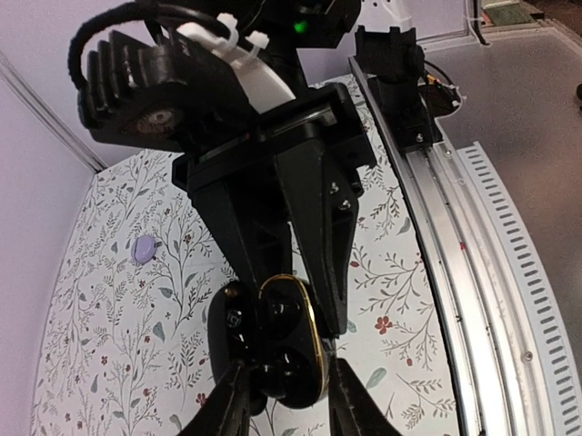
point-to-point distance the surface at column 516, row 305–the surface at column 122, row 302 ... 54.1 centimeters
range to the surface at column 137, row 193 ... 59.2 centimeters
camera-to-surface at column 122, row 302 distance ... 44.2 centimeters
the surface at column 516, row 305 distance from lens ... 25.0 centimeters
